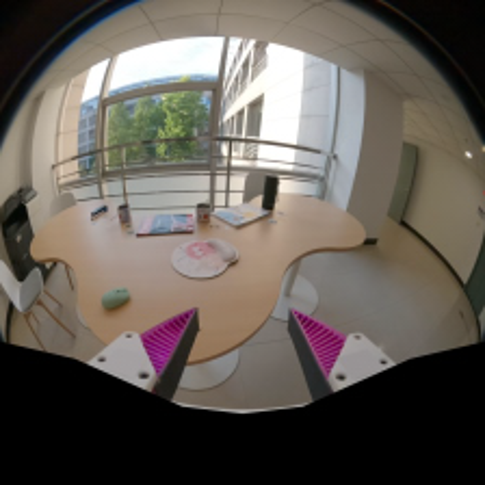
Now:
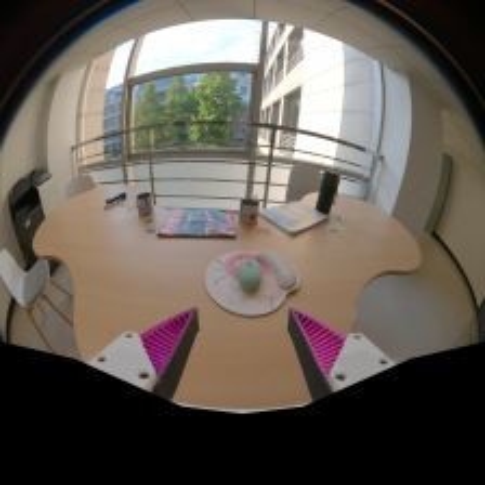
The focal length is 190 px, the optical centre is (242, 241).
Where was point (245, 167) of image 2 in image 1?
[208, 178]
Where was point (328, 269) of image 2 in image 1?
[263, 248]
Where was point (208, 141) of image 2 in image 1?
[175, 154]
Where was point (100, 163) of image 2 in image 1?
[79, 180]
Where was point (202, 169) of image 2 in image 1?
[169, 182]
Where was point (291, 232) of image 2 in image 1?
[236, 225]
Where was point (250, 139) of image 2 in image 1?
[211, 152]
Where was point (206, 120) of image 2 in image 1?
[173, 134]
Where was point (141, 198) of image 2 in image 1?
[122, 208]
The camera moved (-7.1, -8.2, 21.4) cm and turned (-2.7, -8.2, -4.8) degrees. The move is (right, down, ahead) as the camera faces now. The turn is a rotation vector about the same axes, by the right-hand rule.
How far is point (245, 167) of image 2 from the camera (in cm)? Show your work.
In image 1: (208, 178)
Lens distortion: small
With the camera's turn undone = (208, 178) rotated by (2.7, 8.2, 4.8) degrees = (241, 167)
Parallax in x = 241 - 245 = -4 px, too small to triangulate
Depth by eye ≈ 196.1 cm
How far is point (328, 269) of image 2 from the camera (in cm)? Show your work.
In image 1: (263, 248)
Lens distortion: too large to triangulate
Depth by eye ≈ 54.7 cm
